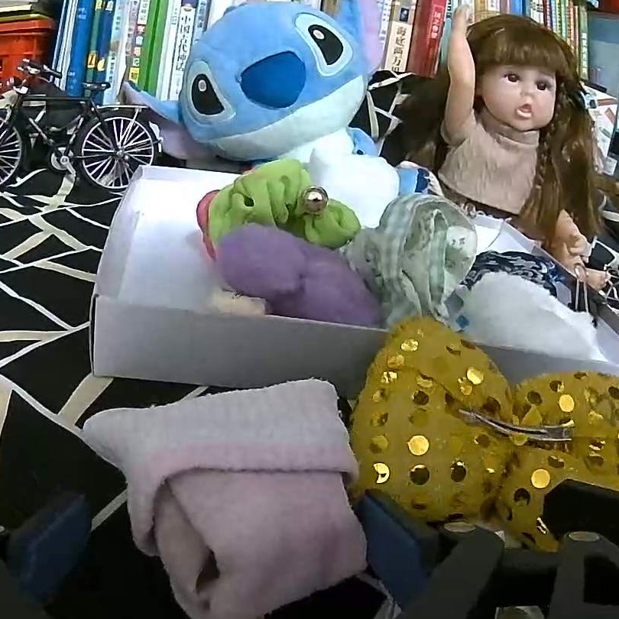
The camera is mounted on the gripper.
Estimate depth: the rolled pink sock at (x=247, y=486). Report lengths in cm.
The rolled pink sock at (x=247, y=486) sits about 13.6 cm away.

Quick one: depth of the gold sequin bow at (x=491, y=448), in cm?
The depth is 16.1 cm.

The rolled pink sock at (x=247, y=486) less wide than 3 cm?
no

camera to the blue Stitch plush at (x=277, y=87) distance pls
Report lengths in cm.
About 36.5 cm.

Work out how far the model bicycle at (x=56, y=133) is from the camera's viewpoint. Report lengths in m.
Estimated at 0.427 m.

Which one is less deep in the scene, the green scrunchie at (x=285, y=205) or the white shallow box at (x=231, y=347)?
the white shallow box

